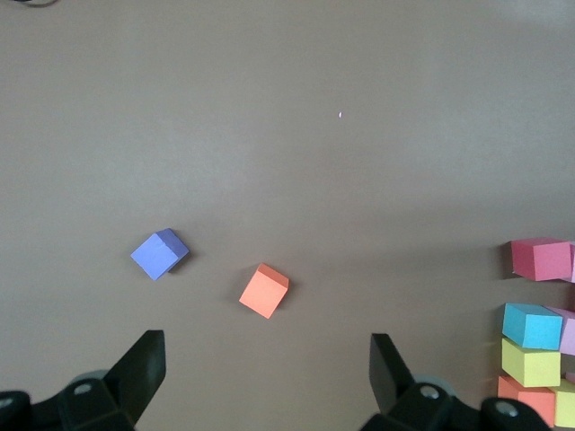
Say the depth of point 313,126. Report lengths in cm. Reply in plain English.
The estimated depth of point 313,126 from the camera is 61.3 cm.

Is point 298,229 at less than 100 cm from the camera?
yes

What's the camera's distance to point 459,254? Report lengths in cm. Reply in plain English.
Point 459,254 sits 63.0 cm from the camera.

